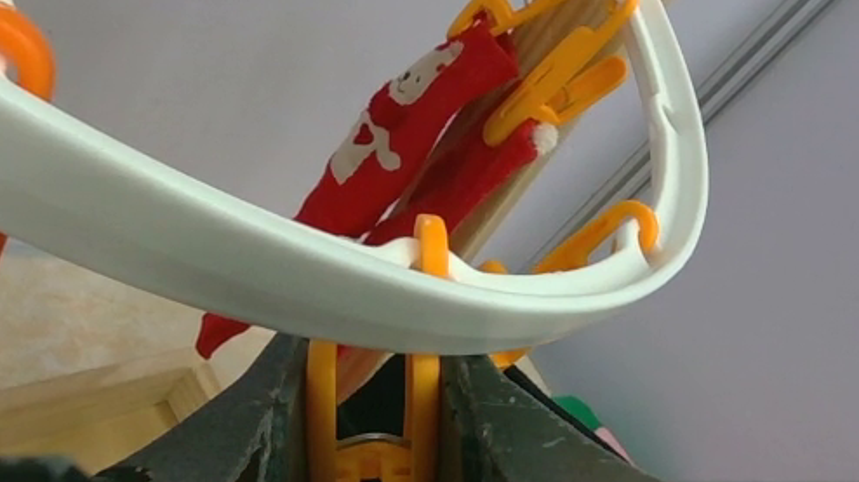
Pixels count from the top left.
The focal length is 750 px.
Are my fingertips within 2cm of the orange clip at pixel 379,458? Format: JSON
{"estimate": false}
